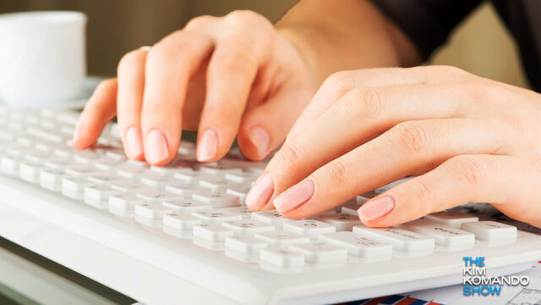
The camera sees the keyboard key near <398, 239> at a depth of 0.267 m.
